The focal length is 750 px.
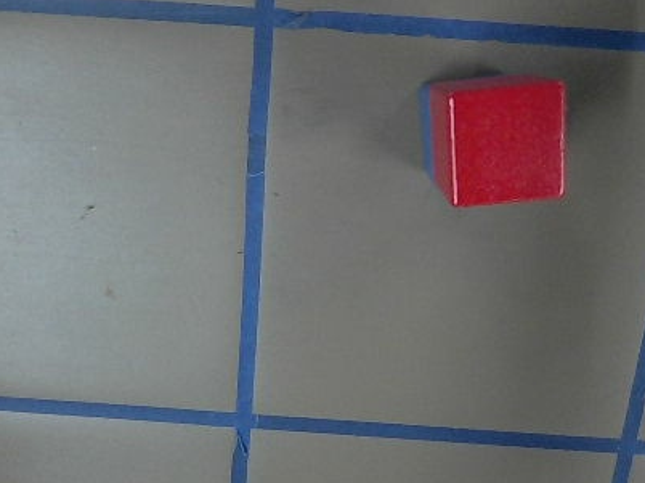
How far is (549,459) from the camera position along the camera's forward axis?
470mm

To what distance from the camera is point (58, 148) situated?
41.3 cm

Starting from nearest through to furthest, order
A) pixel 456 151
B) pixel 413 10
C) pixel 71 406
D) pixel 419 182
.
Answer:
pixel 456 151 → pixel 413 10 → pixel 419 182 → pixel 71 406

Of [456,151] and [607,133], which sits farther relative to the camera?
[607,133]

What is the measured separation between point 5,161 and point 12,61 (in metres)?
0.06

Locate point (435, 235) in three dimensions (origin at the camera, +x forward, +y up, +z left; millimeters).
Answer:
(429, 4, -65)

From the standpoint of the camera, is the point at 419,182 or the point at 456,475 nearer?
the point at 419,182

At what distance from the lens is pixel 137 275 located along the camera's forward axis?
0.43 metres

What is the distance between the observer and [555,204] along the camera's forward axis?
42.4 cm

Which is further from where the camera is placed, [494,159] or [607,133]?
[607,133]

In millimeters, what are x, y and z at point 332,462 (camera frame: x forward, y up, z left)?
(471, -140, -7)

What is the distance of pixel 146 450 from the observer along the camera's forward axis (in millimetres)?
468

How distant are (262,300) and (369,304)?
6.3 cm

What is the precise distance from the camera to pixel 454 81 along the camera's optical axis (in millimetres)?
397

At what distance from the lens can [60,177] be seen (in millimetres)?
418

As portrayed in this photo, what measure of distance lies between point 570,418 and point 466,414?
0.06 metres

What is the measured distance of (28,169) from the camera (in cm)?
41.7

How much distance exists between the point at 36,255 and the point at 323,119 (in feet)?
0.61

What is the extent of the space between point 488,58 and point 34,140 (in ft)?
0.83

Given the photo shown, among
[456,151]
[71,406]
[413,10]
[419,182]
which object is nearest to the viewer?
[456,151]

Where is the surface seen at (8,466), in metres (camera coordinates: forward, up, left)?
(0.470, -0.144, 0.201)

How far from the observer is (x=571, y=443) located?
18.37 inches

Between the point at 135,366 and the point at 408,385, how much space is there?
0.17 metres
